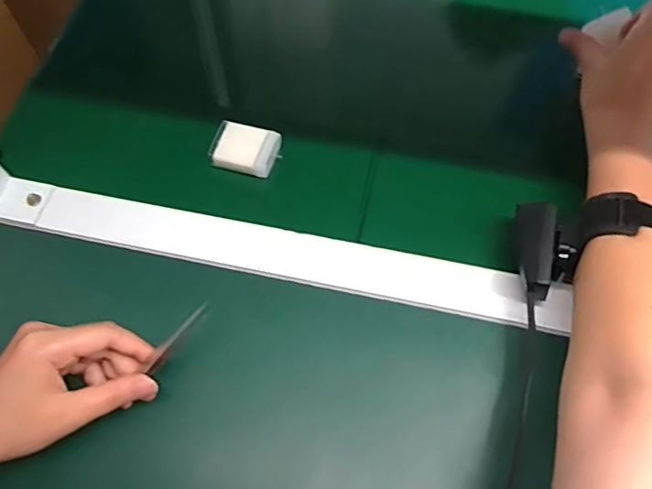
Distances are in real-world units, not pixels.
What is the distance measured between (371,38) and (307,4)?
0.225m

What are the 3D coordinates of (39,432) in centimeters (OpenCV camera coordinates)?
(-17.3, 11.4, 32.6)

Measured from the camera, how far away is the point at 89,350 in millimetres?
339

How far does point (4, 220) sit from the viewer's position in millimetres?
435

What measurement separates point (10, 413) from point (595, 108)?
0.478 metres

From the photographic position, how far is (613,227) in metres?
0.346

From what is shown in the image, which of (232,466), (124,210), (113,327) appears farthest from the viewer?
(124,210)

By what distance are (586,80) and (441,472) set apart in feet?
1.116

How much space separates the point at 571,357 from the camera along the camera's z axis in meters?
0.331

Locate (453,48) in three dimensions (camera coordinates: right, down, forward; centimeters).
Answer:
(37.1, -57.1, 156.7)

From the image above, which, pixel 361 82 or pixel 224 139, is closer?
pixel 224 139

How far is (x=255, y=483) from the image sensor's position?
0.398 meters

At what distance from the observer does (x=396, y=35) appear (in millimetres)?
1623

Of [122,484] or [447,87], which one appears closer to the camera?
[122,484]

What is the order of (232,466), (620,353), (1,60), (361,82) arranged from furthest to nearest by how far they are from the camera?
(361,82)
(1,60)
(232,466)
(620,353)

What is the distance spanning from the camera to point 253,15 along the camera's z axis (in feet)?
5.452

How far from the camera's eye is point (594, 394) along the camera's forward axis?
0.968 feet

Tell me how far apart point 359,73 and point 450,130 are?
0.371 metres

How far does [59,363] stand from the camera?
1.086 feet

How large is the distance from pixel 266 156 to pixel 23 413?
0.840 ft

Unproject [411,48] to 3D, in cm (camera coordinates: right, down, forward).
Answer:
(26.1, -59.6, 164.2)

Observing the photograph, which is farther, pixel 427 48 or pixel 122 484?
pixel 427 48

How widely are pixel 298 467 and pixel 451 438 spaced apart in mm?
115
